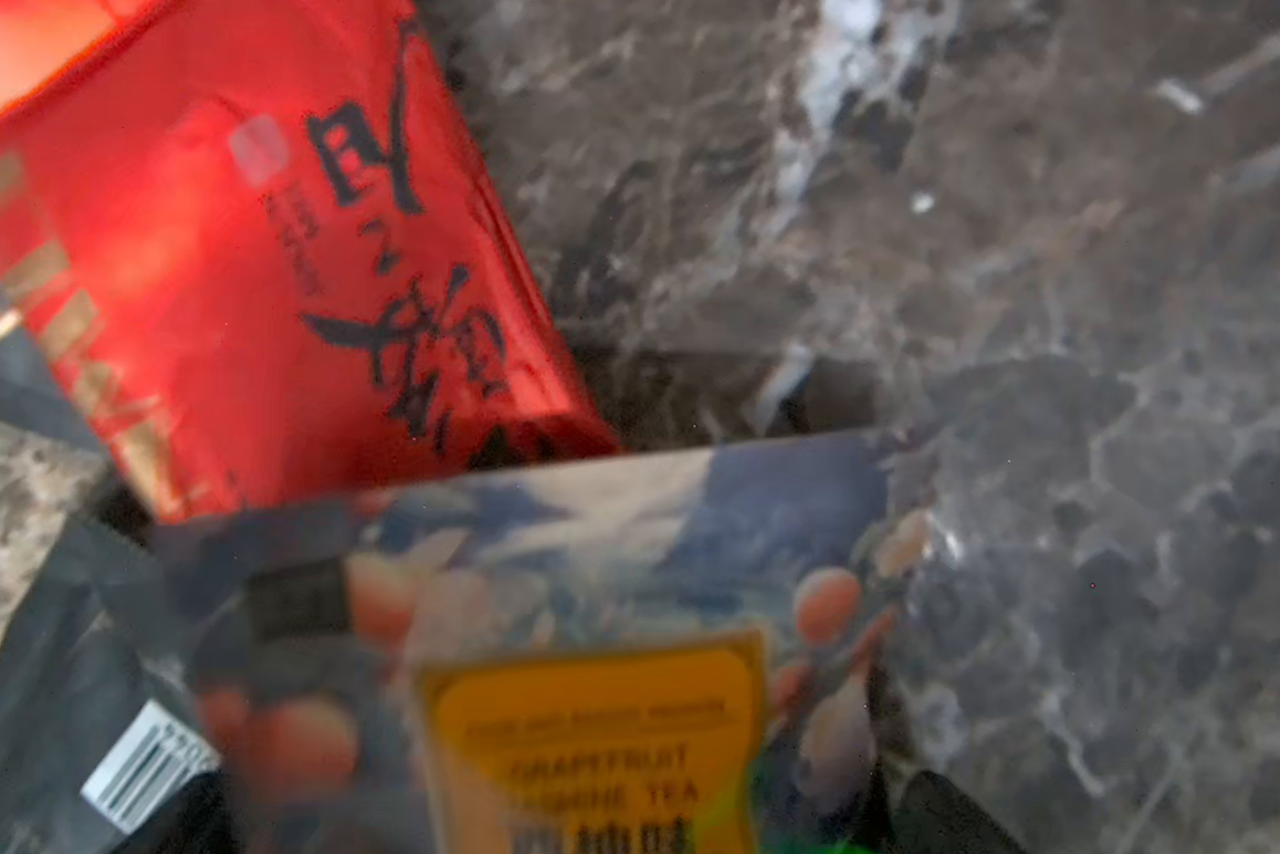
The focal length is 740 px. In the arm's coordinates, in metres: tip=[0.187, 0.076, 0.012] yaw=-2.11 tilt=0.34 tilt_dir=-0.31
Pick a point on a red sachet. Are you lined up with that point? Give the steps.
Red sachet: pixel (172, 101)
Going straight down, the gripper lands at: (560, 798)
Gap right in the image: about -0.038 m
Gap up in the image: about 0.079 m
Image right, in the arm's axes = (cos(yaw), sin(yaw)) = (cos(-2.11), sin(-2.11)) = (-0.513, -0.858)
Image up, in the arm's axes = (-sin(yaw), cos(yaw)) = (0.858, -0.513)
Move = gap right * image right + gap up * image up = -0.038 * (-0.513, -0.858) + 0.079 * (0.858, -0.513) = (0.087, -0.008) m
New position = tip + move = (0.187, 0.076) + (0.087, -0.008) = (0.274, 0.068) m
Length of the move = sqrt(0.087^2 + (-0.008)^2) = 0.087 m
Lined up (within 0.02 m)? 0.087 >= 0.02, so no
